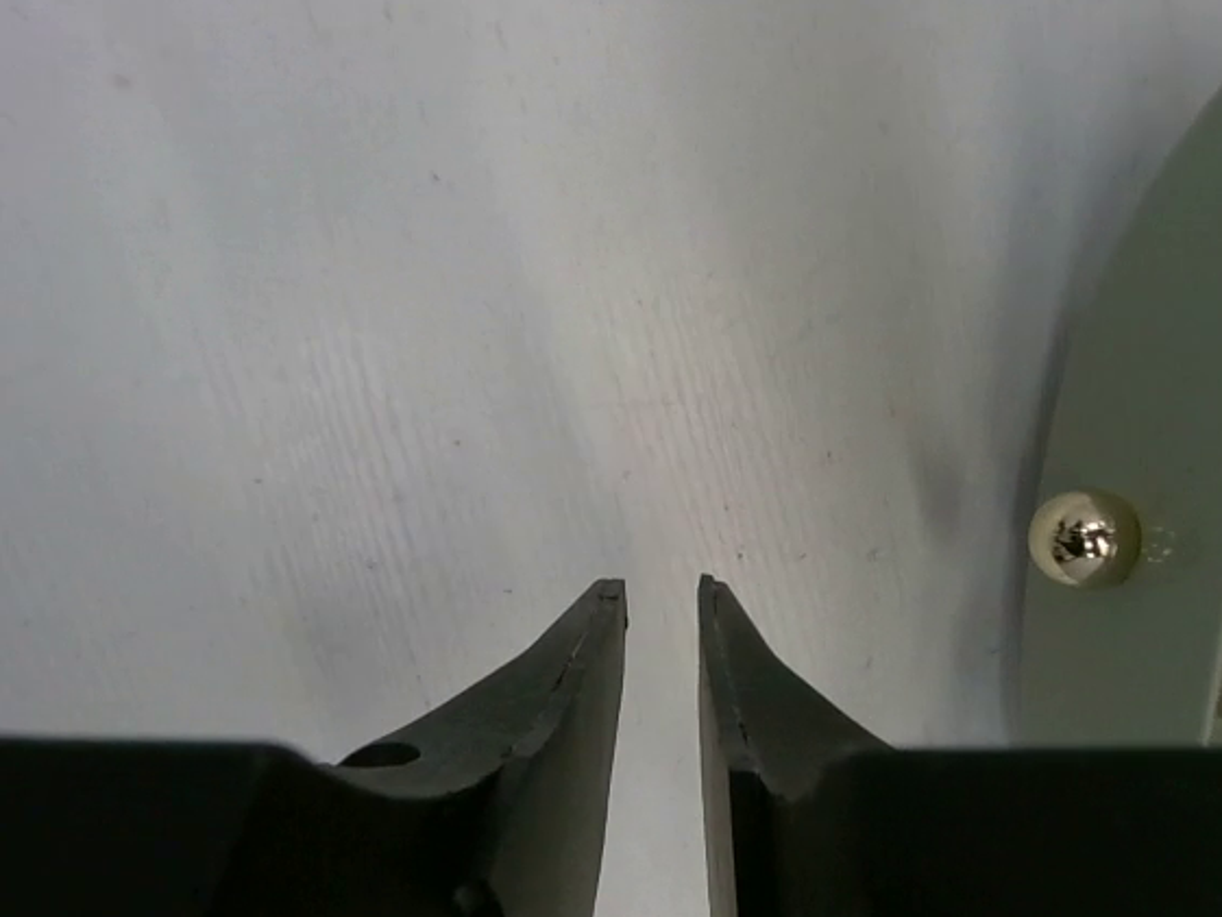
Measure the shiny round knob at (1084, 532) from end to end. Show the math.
True size: about 2.1 cm
Edges: (1084, 491), (1084, 587)
Apparent size = 587 - 491 = 96 px
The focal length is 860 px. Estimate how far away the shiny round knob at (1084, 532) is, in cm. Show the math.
Depth = focal length * true size / apparent size = 860 * 2.1 / 96 = 18.8 cm
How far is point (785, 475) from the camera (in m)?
0.23
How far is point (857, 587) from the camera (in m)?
0.24
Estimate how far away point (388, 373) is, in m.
0.21
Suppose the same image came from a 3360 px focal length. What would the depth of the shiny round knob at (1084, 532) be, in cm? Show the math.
Depth = focal length * true size / apparent size = 3360 * 2.1 / 96 = 73.5 cm
